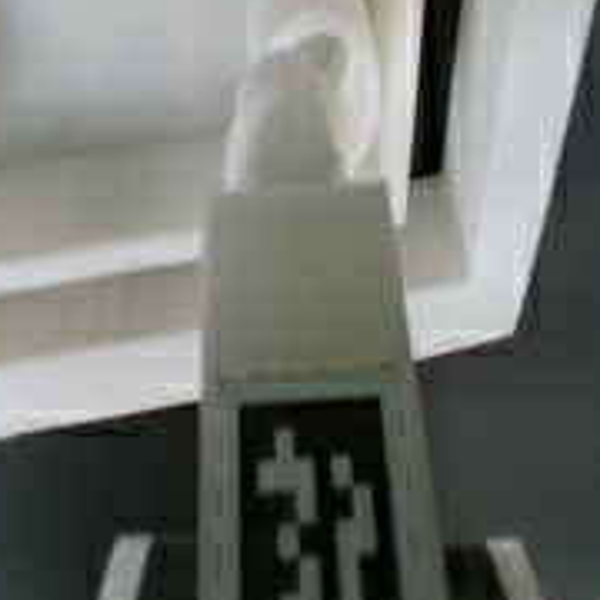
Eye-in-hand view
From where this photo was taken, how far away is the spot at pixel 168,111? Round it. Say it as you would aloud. sixteen centimetres
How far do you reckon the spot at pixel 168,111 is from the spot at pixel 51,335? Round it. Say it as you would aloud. six centimetres
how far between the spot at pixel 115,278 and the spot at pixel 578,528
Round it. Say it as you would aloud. twenty-seven centimetres
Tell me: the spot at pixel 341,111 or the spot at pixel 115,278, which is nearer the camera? the spot at pixel 341,111
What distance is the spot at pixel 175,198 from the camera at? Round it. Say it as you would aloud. fifteen centimetres
